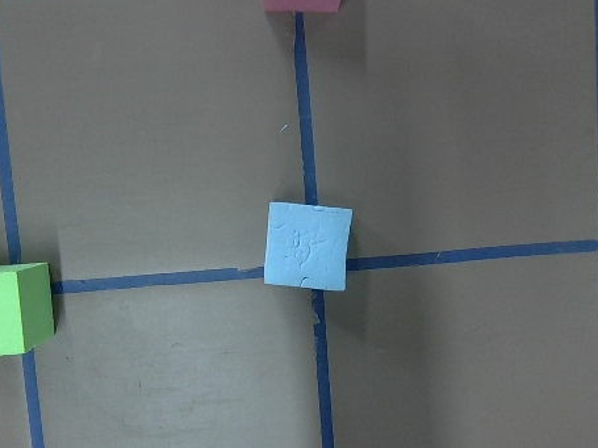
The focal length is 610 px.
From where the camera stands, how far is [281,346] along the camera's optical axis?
1.639 feet

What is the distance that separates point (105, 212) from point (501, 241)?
1.061ft

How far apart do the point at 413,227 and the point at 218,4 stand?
0.774ft

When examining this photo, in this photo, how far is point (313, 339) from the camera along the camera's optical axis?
500mm

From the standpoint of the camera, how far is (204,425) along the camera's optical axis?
498 mm

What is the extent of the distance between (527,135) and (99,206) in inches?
13.84

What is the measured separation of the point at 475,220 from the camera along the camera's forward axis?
0.503m

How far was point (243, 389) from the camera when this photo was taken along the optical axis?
0.499m

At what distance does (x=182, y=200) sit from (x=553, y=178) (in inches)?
11.95

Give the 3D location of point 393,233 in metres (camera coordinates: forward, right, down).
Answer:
(0.501, 0.077, 0.008)

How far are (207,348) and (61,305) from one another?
0.124m

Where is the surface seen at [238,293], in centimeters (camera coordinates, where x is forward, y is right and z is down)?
(49.7, -5.0, 5.7)

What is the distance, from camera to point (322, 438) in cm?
50.2

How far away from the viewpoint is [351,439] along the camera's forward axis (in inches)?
19.82

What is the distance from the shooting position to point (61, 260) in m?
0.491

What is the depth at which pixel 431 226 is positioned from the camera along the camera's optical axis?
502mm

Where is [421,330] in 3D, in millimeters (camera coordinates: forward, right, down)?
(504, 101, 89)

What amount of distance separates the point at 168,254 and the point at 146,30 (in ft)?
0.582
